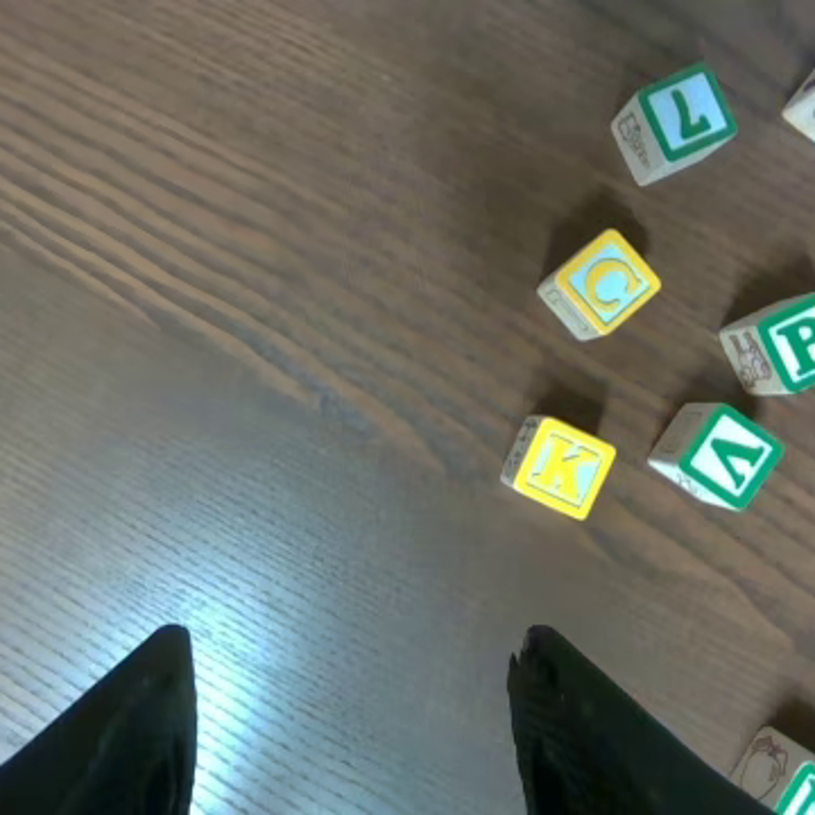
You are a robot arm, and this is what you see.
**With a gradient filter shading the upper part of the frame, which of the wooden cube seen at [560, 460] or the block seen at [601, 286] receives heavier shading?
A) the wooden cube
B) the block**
B) the block

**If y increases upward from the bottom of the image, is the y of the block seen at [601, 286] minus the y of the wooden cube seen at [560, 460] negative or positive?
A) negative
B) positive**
B) positive

